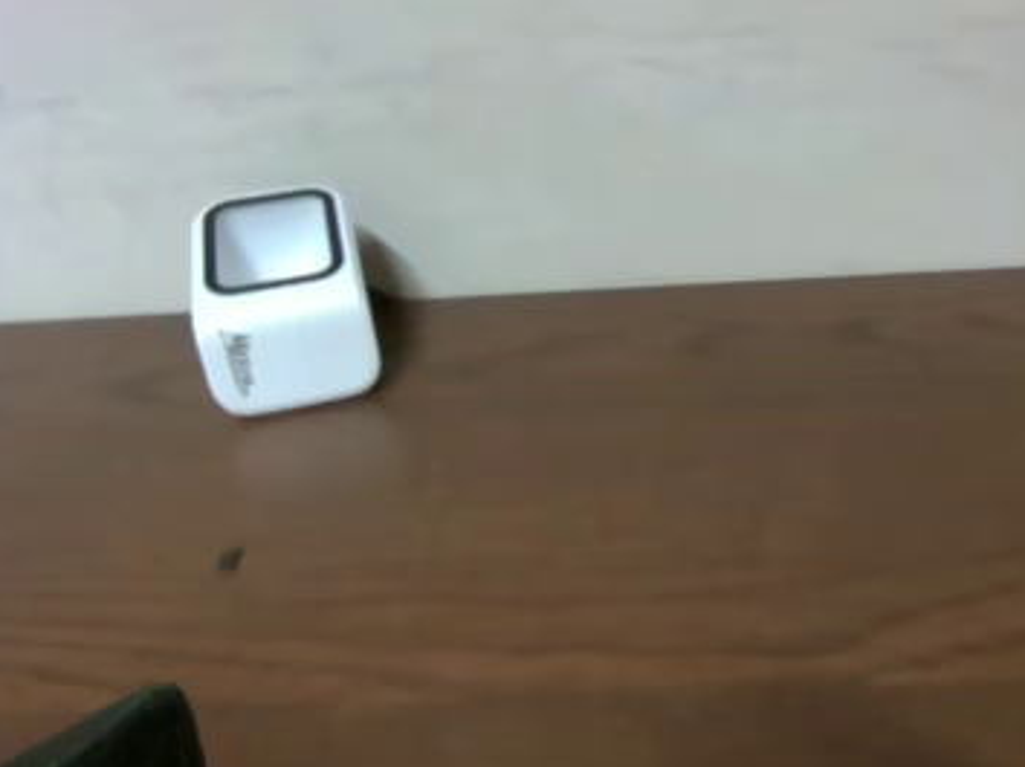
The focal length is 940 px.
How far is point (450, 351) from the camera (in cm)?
55.5
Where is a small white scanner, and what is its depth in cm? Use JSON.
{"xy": [288, 342], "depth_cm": 47.6}
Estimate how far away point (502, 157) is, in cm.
57.0
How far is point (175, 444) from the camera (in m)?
0.48
